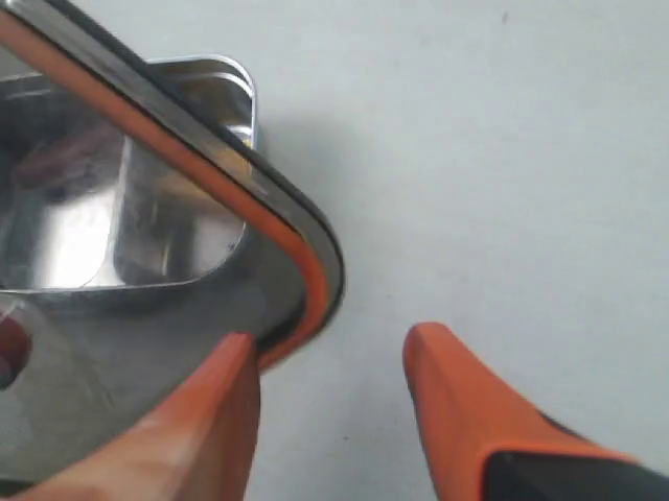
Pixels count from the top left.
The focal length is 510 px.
Could you estimate how far pixel (415, 346) is from the camera? [inches] Roughly is fine. -> 4 in
In this picture, how far from the camera is pixel (541, 309)? [inches] Roughly is fine. -> 12 in
Camera distance of pixel (478, 350)? [inches] Roughly is fine. -> 12 in
